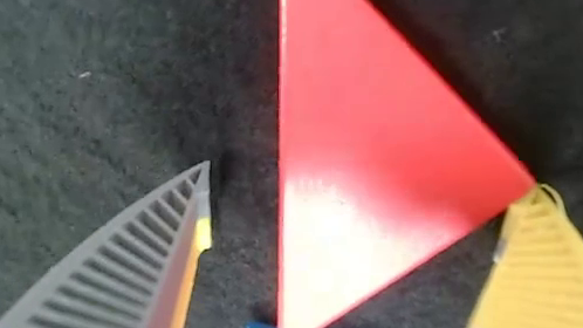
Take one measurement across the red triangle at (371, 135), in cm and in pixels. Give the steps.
True size ~ 3.8 cm
Endpoints: (280, 135), (493, 135)
Apparent size = 493 - 280 = 213 px
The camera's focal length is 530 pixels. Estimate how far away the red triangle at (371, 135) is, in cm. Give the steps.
Depth = focal length * true size / apparent size = 530 * 3.8 / 213 = 9.5 cm
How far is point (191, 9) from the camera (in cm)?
9.9
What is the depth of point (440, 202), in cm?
10.2
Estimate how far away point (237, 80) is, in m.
0.103
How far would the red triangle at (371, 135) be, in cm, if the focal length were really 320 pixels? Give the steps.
Depth = focal length * true size / apparent size = 320 * 3.8 / 213 = 5.7 cm
